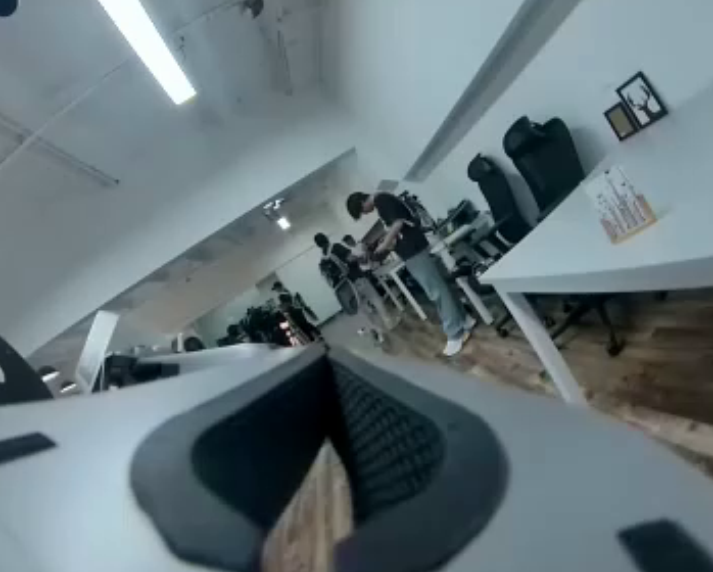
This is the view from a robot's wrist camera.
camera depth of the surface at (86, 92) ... 162 centimetres.
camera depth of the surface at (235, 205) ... 306 centimetres.
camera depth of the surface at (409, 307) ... 414 centimetres.
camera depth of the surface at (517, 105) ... 140 centimetres.
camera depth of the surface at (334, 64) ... 255 centimetres.
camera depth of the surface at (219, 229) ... 305 centimetres.
